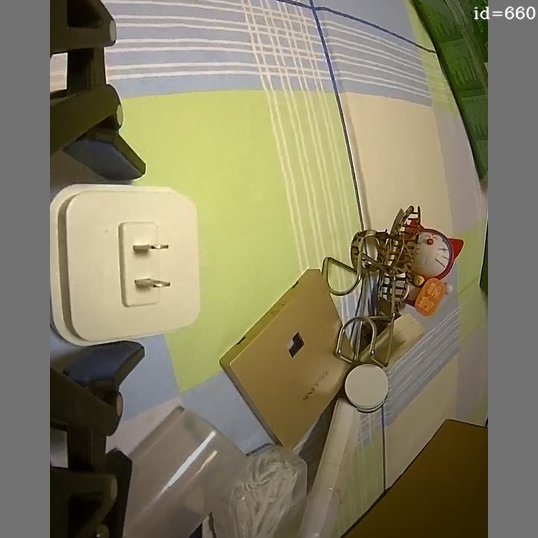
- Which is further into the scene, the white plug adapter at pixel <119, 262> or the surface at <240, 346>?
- the surface at <240, 346>
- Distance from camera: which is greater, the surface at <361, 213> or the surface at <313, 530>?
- the surface at <361, 213>
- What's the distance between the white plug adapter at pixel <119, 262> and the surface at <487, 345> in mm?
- 577 mm
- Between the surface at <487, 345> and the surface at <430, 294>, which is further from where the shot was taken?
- the surface at <487, 345>
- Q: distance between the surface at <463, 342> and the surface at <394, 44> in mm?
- 359 mm
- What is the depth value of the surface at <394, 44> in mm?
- 317 mm
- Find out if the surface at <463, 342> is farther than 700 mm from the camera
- nope
